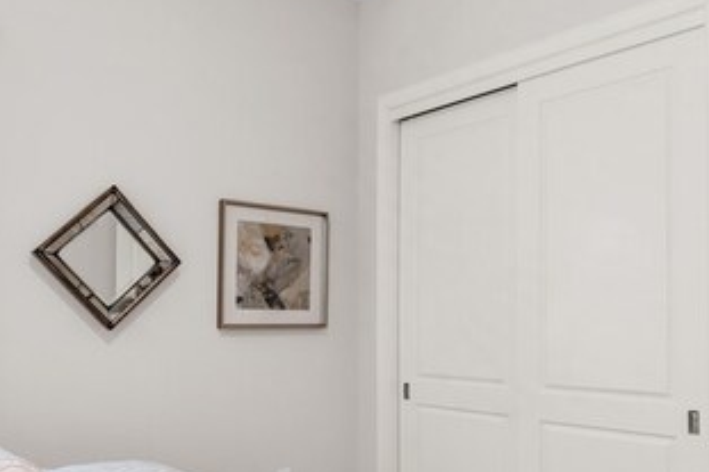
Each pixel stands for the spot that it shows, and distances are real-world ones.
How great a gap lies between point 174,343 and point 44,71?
120 cm

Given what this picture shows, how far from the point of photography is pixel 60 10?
10.2 ft

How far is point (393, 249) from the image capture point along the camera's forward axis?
379cm

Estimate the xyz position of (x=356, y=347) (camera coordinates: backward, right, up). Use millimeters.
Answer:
(-3889, 22, -616)

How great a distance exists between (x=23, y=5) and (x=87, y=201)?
2.51ft

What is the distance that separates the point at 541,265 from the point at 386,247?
39.0 inches

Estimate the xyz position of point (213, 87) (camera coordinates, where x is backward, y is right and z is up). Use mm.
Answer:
(-3512, -634, 668)

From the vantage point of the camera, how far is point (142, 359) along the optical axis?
318 centimetres

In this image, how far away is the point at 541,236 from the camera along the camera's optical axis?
9.97 ft

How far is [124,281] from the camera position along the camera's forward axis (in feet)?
10.3

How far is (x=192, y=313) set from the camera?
3.35 metres

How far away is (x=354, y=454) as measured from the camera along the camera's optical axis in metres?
3.83

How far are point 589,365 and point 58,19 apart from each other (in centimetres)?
253

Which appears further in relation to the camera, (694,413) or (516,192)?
(516,192)

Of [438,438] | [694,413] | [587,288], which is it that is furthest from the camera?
[438,438]

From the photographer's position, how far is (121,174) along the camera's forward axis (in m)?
3.20

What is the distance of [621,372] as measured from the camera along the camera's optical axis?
2.67 meters

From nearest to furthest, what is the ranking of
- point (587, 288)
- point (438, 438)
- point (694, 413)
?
point (694, 413)
point (587, 288)
point (438, 438)

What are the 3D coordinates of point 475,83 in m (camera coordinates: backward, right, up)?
(-3.39, 0.57, 0.70)

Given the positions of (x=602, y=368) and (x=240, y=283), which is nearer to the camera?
(x=602, y=368)

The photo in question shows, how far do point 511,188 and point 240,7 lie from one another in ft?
5.13

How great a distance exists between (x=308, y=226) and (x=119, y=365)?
1.16 meters
